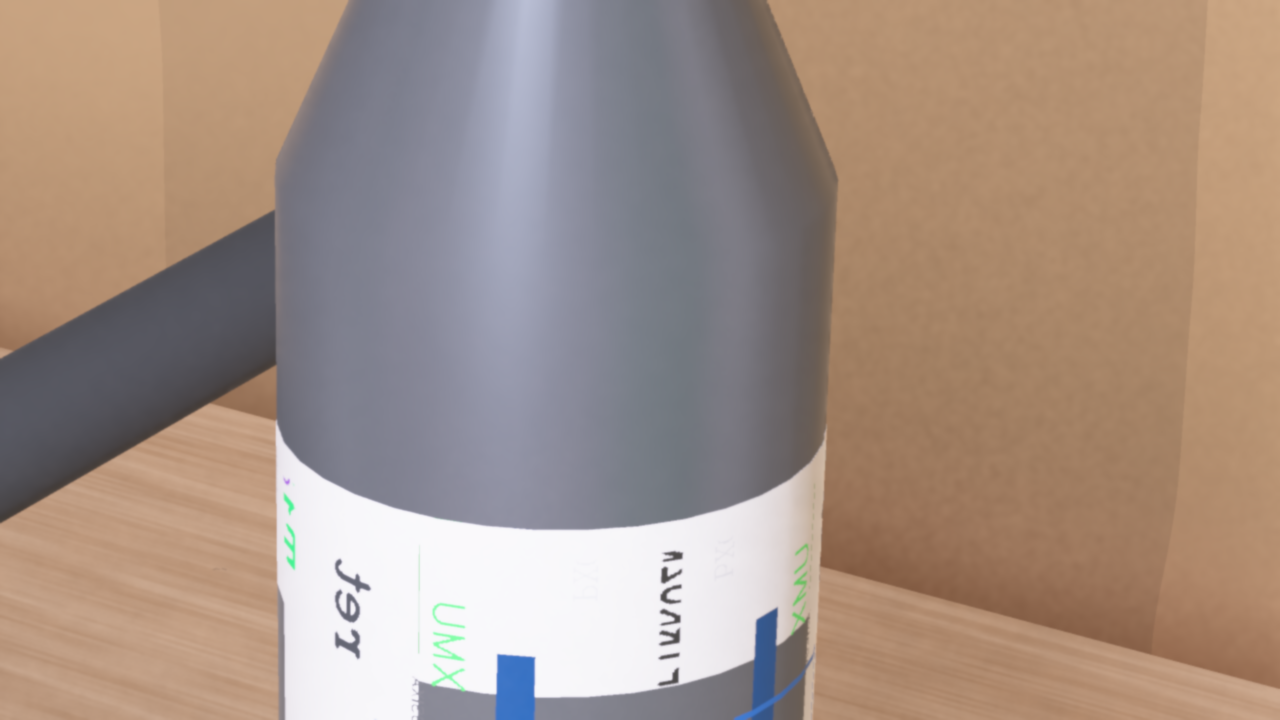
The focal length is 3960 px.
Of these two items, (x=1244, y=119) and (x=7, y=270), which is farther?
(x=7, y=270)

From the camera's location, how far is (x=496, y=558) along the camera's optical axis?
0.516 meters

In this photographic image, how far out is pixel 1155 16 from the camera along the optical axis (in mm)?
853

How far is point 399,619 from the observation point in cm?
52.4

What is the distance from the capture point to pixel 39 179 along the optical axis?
1030mm

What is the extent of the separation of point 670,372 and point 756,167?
29mm

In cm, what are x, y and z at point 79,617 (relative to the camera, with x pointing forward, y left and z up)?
(82.3, 11.6, -5.3)

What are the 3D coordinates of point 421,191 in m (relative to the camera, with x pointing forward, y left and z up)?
(0.504, 0.028, 0.021)

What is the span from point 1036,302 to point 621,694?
1.253ft

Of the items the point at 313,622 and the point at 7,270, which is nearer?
the point at 313,622

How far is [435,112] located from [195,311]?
121mm

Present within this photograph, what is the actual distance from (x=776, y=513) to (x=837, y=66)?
0.379 m

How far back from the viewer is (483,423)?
509 millimetres

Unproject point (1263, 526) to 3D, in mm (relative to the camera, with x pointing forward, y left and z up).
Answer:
(880, -138, -37)

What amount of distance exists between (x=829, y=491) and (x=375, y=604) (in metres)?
0.418

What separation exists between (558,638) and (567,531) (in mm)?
16

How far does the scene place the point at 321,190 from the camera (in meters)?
0.515

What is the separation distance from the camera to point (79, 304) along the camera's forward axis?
3.401 ft

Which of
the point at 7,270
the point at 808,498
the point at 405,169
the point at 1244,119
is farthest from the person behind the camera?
the point at 7,270

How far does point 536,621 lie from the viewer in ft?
1.702

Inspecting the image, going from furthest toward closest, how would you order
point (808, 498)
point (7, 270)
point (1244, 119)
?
point (7, 270), point (1244, 119), point (808, 498)

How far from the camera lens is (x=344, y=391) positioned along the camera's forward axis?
518mm

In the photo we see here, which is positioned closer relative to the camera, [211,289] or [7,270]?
[211,289]
